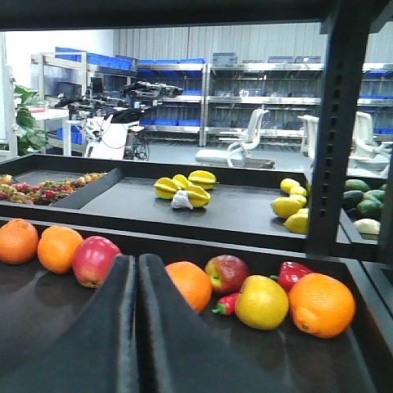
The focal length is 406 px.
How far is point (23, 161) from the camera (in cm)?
170.9
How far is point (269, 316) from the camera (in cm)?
60.8
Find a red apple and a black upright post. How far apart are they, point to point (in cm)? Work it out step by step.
Red apple: pixel (95, 260), depth ≈ 73.0 cm
Black upright post: pixel (334, 132), depth ≈ 72.5 cm
Gap in the image plane ≈ 48.1 cm
Depth gap = 73.0 - 72.5 = 0.5 cm
Straight-line distance = √(gap in the image plane² + depth gap²) = √(48.1² + 0.5²) = 48.1 cm
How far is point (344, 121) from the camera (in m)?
0.718
